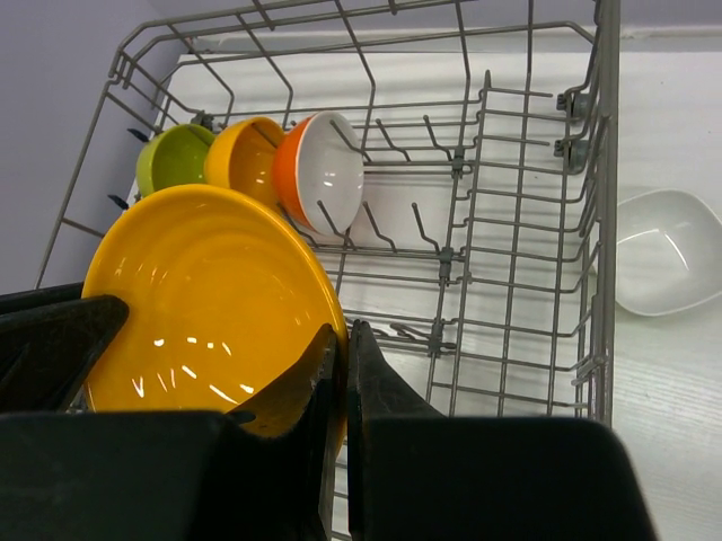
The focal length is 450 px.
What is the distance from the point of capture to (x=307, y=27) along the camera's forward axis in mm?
575

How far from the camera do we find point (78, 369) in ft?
0.569

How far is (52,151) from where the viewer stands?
1.821 feet

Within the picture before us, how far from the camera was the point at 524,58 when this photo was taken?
18.88 inches

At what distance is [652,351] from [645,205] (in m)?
0.128

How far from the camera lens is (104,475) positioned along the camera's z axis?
31 mm

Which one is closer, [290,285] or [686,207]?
[290,285]

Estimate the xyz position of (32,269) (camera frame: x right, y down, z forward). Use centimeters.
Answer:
(-42.1, -0.5, 56.1)

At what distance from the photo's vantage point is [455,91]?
0.493m

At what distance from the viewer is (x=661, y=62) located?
17.41 inches

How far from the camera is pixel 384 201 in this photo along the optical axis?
1.573 ft

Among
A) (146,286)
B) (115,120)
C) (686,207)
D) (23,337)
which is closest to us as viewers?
(23,337)

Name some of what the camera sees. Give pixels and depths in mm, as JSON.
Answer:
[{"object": "lime green bowl", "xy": [175, 158], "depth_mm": 475}, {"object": "white bowl", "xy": [666, 251], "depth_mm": 391}, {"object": "red-orange bowl", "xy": [327, 170], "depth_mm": 437}, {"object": "orange-yellow bowl", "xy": [243, 159], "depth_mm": 433}]

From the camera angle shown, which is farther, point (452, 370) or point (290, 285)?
point (452, 370)

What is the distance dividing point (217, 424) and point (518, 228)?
1.379 feet

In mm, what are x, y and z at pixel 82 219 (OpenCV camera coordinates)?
(-386, -75, 608)

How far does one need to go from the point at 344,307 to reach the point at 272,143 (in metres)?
0.187

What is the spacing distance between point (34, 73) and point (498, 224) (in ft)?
1.843
